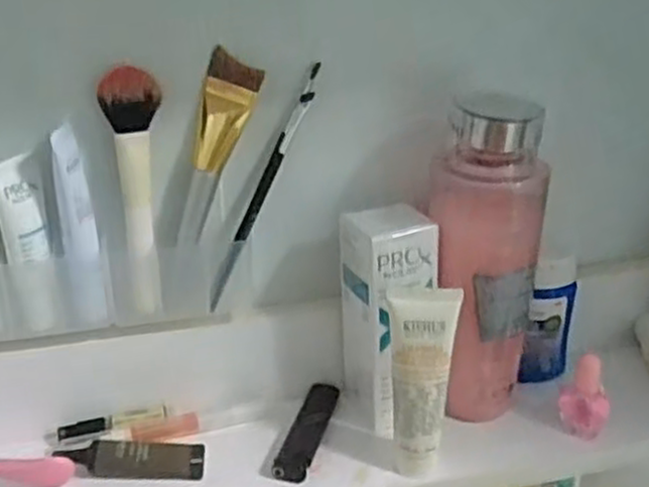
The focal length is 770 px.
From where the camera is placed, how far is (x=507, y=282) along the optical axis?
419 mm

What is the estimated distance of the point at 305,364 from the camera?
0.475 metres

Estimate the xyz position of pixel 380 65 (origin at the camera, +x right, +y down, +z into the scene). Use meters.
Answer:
(0.037, -0.119, 0.509)

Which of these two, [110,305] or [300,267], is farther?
[300,267]

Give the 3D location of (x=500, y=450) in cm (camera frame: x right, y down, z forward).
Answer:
(10.3, 12.0, 44.9)

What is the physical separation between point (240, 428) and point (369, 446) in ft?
0.252

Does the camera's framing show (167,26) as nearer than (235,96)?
No

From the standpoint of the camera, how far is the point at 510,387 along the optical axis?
45.7 cm

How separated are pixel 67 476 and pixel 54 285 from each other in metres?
0.103

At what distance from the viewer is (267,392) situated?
0.474 metres

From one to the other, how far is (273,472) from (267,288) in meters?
0.106

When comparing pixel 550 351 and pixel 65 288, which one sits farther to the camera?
pixel 550 351

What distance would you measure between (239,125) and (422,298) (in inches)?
5.30

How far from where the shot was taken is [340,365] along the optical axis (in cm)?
47.6

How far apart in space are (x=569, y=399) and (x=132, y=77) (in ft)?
0.981

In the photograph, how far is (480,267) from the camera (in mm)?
411

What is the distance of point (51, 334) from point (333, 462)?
16.9cm

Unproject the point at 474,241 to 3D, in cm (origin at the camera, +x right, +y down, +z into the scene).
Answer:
(8.0, -0.1, 41.1)

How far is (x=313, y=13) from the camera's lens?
48.2cm

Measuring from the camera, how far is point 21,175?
38.5 cm

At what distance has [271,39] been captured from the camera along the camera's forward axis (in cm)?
46.7
